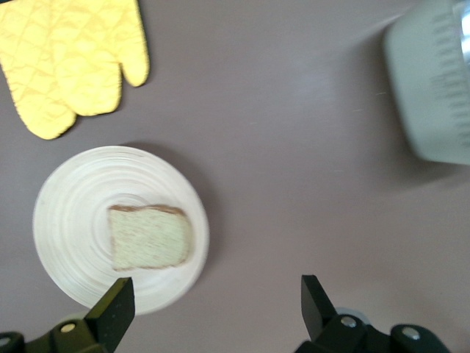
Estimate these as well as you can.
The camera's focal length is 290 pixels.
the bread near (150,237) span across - 142 mm
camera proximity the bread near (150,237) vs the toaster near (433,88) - the toaster
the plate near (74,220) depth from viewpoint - 507 mm
